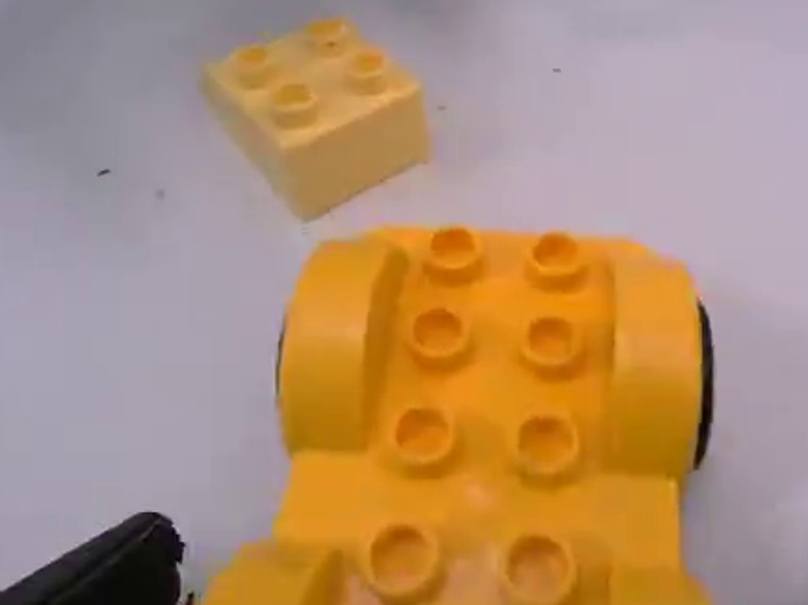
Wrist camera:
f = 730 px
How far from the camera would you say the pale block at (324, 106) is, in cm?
14.3
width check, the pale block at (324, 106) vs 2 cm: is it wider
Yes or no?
yes
